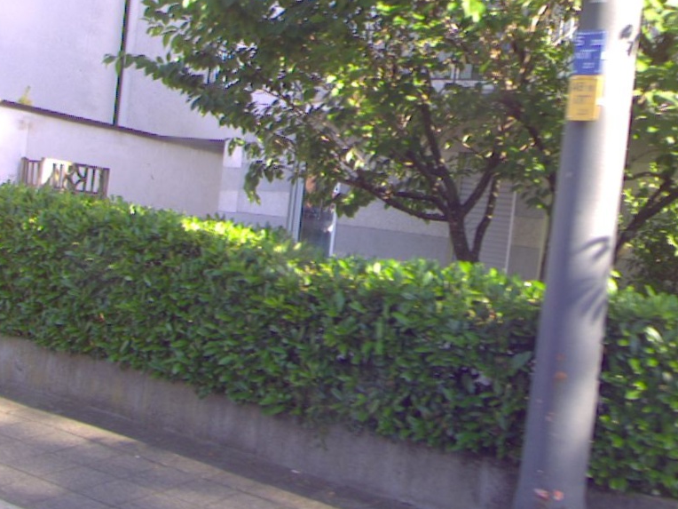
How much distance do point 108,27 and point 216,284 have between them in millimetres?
15784

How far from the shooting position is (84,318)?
6196 millimetres

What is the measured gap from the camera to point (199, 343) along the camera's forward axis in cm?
550

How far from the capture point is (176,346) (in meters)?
5.60

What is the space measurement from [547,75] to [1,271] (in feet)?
13.7

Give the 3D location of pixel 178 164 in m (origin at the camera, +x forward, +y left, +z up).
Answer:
(17.07, 3.04, 1.64)

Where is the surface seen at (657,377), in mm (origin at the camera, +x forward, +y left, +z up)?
(3977, -1483, -549)

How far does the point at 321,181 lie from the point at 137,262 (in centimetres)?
196

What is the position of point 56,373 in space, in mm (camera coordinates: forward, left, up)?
(6381, 2001, -815)

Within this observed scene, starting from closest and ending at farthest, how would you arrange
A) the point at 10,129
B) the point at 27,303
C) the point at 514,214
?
the point at 27,303, the point at 514,214, the point at 10,129

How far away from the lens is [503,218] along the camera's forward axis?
360 inches

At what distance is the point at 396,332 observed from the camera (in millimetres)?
4691

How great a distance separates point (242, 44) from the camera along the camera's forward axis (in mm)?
6714

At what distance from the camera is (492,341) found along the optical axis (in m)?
4.39

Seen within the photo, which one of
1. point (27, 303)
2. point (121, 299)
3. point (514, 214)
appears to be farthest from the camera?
point (514, 214)

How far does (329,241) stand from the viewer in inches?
426

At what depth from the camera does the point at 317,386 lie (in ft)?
16.4

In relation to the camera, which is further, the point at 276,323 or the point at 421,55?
the point at 421,55

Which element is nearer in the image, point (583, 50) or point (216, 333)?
point (583, 50)

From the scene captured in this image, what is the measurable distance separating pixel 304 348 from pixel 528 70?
2735mm

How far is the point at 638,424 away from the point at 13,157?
40.5 feet

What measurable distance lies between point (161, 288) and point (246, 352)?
0.77 metres

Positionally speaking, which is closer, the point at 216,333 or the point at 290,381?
the point at 290,381
